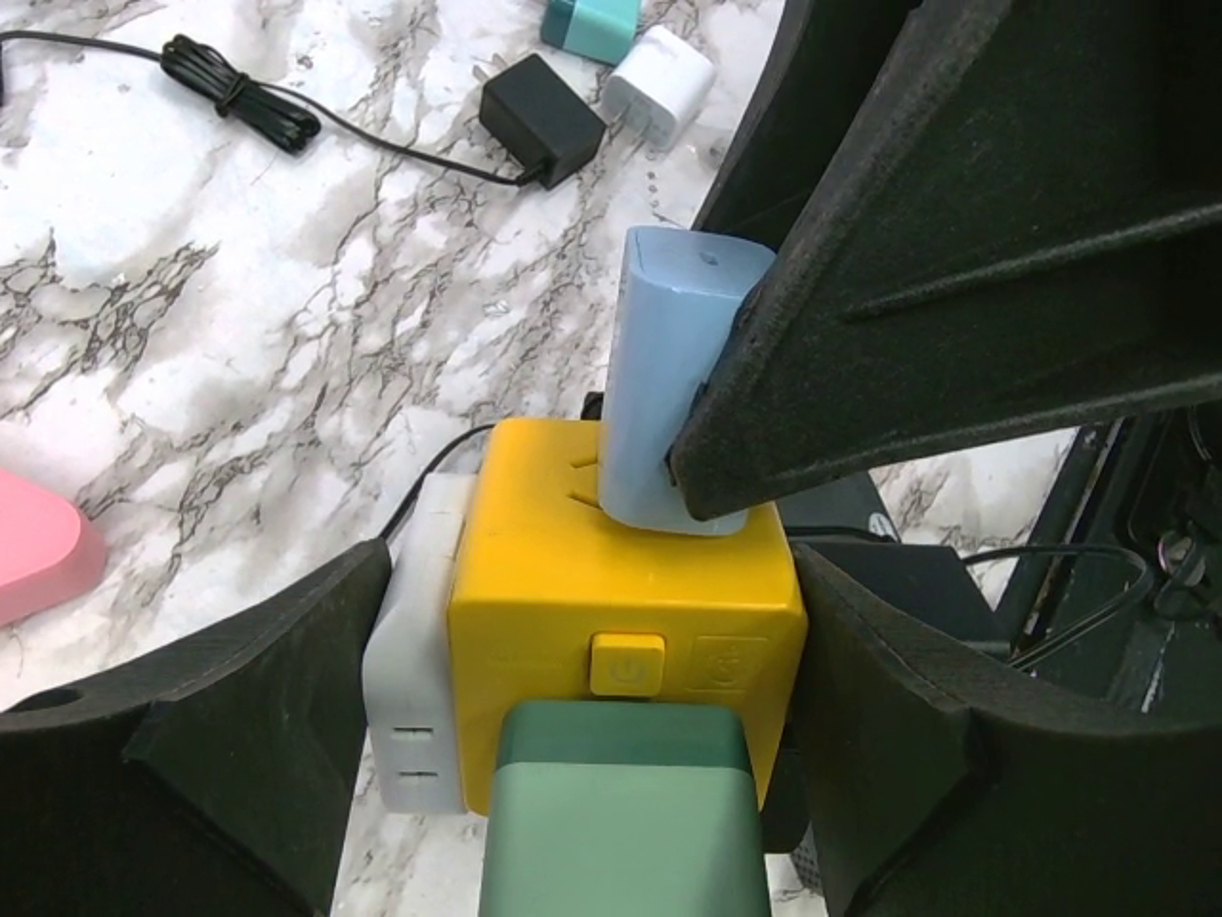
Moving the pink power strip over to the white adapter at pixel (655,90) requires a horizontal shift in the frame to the right.
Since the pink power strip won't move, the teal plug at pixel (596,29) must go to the left in the image to meet it.
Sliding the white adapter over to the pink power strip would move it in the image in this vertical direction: down.
